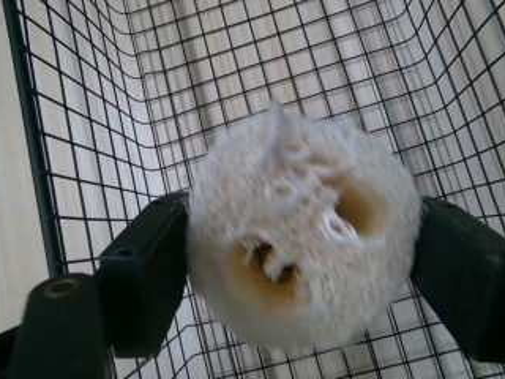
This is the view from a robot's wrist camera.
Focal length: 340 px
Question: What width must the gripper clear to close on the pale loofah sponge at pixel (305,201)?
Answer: Looks like 5.0 centimeters.

